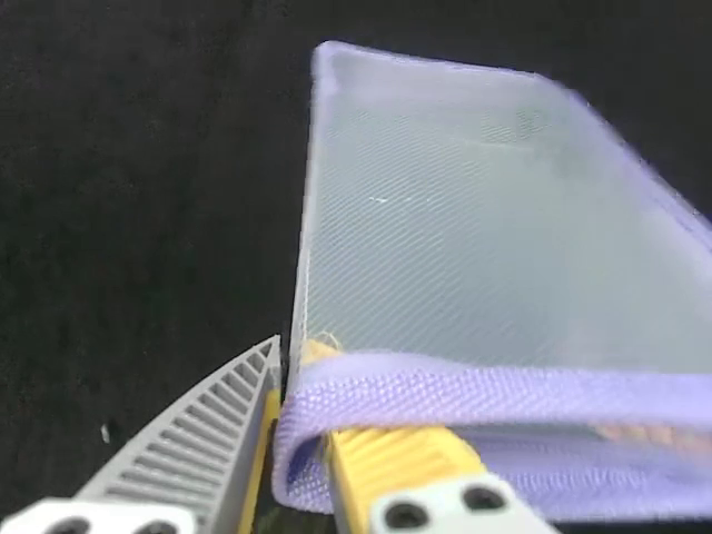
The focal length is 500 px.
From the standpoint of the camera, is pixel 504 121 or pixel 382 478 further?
pixel 504 121

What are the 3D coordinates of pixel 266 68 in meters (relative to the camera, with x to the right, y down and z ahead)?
(-0.043, -0.096, 0.243)

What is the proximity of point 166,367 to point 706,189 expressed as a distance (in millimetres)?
292

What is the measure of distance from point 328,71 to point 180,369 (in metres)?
0.16

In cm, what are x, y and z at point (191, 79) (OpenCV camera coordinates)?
(-7.7, -8.9, 23.9)

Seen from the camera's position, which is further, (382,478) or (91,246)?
(91,246)

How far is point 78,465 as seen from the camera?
227 mm

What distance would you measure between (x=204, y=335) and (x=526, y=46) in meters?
0.22

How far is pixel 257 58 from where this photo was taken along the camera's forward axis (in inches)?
9.57

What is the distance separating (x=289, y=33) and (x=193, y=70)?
0.05 metres

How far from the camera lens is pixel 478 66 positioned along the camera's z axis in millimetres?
254

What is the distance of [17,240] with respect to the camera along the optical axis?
8.95 inches

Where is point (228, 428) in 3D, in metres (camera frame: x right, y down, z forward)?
(-0.024, 0.031, 0.096)

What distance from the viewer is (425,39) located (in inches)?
9.95

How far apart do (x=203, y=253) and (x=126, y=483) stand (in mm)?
167

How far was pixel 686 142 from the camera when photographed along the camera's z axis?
0.881ft

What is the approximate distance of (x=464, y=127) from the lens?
24.9 centimetres

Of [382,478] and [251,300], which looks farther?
[251,300]

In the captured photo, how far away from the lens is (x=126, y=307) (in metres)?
0.23

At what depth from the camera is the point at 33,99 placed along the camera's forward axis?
0.23 m

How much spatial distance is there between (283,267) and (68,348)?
103 mm
